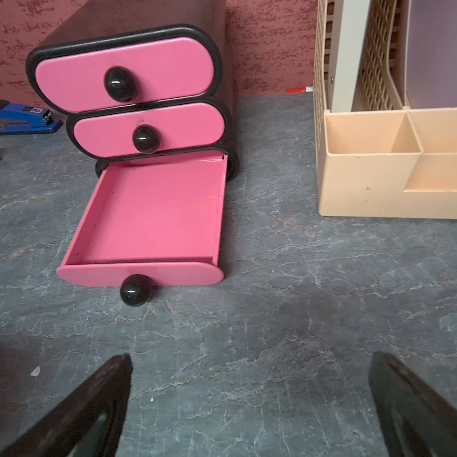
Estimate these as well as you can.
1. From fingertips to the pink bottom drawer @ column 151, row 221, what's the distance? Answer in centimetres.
27.5 cm
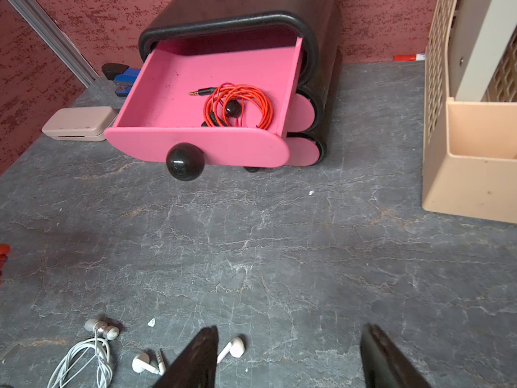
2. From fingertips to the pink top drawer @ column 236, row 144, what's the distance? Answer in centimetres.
14.0 cm
